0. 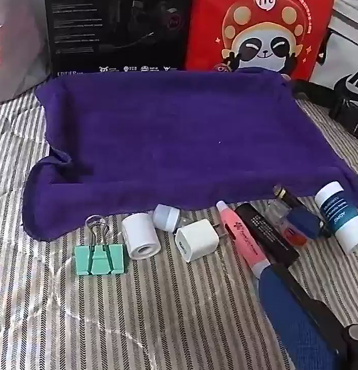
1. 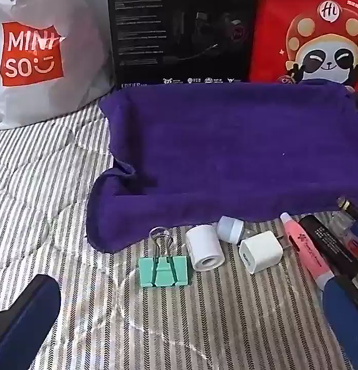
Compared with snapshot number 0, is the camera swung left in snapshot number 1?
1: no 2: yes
2
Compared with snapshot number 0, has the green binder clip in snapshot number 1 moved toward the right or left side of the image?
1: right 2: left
1
